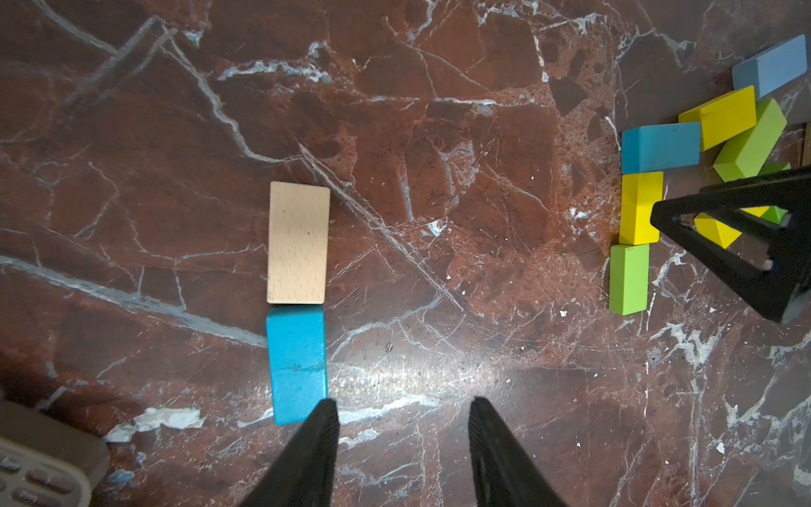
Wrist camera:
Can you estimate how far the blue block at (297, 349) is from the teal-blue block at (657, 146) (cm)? Best guess: 27.5 cm.
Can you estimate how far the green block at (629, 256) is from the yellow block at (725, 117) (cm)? Best guess: 12.8 cm.
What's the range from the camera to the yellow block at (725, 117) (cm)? About 21.9 cm.
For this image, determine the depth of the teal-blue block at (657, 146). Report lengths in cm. I'd say 20.6 cm.
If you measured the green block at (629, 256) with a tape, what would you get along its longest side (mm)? I make the green block at (629, 256) about 50 mm.
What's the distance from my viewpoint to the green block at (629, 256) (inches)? Depth: 8.4 in.
